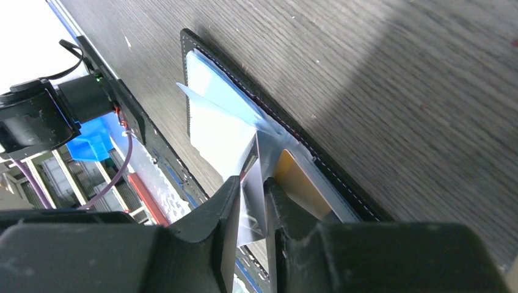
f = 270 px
> In the camera image, which side of the open card holder at pixel (296, 133) is the hand on: right or left?
Left
> Going from the grey card at pixel (256, 194) to the open card holder at pixel (296, 133), what are the camera-frame left/right, up/down and forward/back distances? Use meters.
Right: 0.018 m, then up: 0.031 m, then back: 0.020 m
